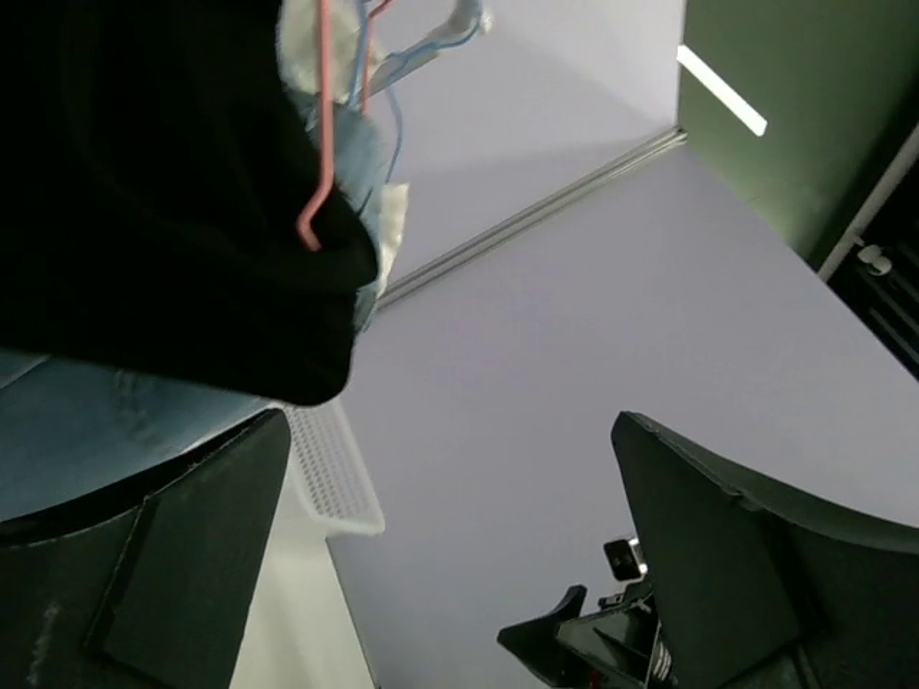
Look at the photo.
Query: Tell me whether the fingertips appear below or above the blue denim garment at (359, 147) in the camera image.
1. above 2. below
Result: 2. below
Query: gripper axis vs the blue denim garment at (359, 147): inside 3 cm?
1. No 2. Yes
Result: 1. No
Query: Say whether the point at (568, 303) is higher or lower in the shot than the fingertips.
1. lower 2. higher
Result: 2. higher
